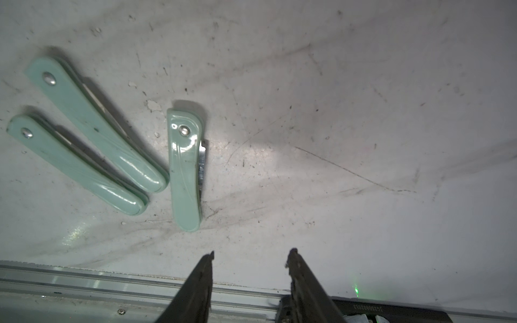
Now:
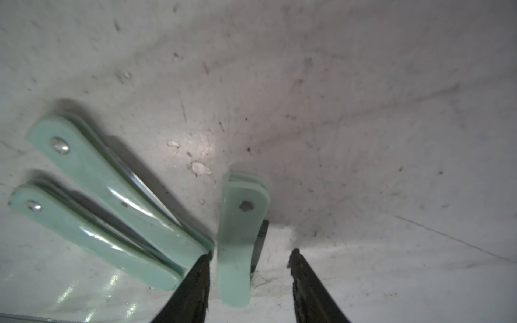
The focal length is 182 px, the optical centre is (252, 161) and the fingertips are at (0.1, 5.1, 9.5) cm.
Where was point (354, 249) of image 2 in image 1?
[274, 178]
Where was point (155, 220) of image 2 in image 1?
[120, 145]
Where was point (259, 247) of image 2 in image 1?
[203, 174]
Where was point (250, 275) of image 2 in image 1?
[197, 200]
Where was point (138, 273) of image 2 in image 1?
[108, 199]
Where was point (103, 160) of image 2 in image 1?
[81, 93]
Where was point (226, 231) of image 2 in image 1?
[173, 154]
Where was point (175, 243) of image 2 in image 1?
[136, 168]
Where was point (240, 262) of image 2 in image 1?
[186, 183]
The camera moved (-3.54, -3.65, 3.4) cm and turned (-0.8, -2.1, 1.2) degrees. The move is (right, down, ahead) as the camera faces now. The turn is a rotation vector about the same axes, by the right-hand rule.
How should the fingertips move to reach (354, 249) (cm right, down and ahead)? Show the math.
Same point in image 1: (274, 178)
Lens distortion: small
Without the rotation = (274, 178) rotated by (0.8, 2.1, -1.2) degrees = (281, 175)
Disparity in y = 175 - 249 = -74 px
Pixels from centre = 175 - 161 = 14 px
Depth = (focal length * move down - pixels from centre * move ahead) / disparity = (182 * (-3.65) - 14 * 3.4) / (-74) = (-664.3 - 47.6) / (-74) = -711.9 / (-74) = 9.6 cm
Right of the camera ~ 5.4 cm
Down from the camera ~ 4.4 cm
From the fingertips = (right, down, depth) - fingertips = (5.4, 4.4, 9.6) - (0.1, 5.1, 9.5) = (5.3, -0.7, 0.1) cm
Between the fingers? no
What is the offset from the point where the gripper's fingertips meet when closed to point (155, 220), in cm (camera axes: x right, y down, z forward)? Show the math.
Same point in image 1: (120, 145)
Lens distortion: small, but non-square pixels can throw off triangulation
Depth ~ 9.1 cm
Right of the camera = (x - centre x) * depth / focal length = (155 - 252) * 9.1 / 182 = -4.8 cm
Down from the camera = (y - centre y) * depth / focal length = (220 - 161) * 9.1 / 182 = 2.9 cm
From the fingertips = (right, down, depth) - fingertips = (-4.8, 2.9, 9.1) - (0.1, 5.1, 9.5) = (-4.9, -2.2, -0.4) cm
Between the fingers? no
